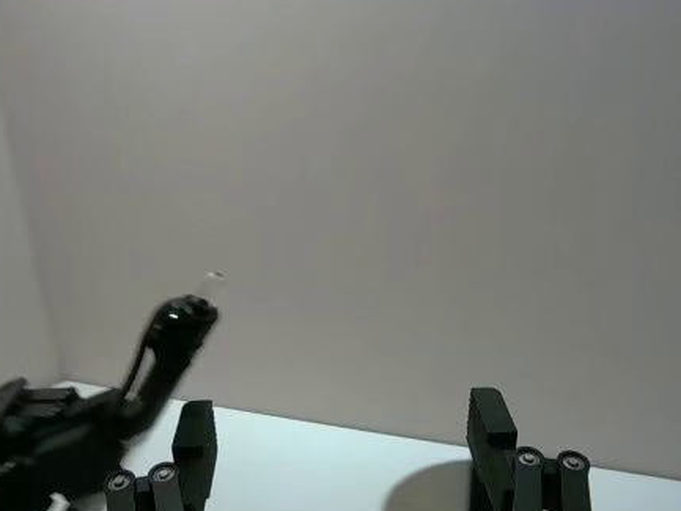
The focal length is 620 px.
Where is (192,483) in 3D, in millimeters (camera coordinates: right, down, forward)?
(-34, 52, 143)

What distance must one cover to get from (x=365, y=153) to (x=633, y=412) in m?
0.303

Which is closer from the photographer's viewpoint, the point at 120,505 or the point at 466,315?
the point at 120,505

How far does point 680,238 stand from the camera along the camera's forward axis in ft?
1.435

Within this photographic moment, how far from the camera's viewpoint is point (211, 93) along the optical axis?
62.4 centimetres

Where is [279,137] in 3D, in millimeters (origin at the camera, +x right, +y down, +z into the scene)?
(-60, -114, 596)

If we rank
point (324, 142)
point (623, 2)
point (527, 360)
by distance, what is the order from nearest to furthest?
1. point (623, 2)
2. point (527, 360)
3. point (324, 142)

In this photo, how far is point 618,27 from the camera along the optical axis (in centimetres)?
42.4

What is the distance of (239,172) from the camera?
0.632 m

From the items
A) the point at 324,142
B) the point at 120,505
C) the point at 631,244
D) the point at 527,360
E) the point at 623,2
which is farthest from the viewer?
the point at 324,142

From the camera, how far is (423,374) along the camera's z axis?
0.582m

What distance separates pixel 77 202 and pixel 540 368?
0.590m

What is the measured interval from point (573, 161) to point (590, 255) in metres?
0.073

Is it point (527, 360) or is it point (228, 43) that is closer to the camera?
point (527, 360)

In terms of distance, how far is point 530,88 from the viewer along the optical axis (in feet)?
1.529

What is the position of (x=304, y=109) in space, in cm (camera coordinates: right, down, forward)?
(-3.4, -13.7, 57.4)

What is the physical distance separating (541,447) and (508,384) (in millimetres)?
59

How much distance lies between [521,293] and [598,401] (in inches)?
4.07

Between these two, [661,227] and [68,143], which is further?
[68,143]

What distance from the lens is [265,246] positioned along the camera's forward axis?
0.639 m

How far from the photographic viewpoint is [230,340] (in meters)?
0.700

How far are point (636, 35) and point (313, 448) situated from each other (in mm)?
447

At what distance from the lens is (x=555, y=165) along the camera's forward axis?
471 mm
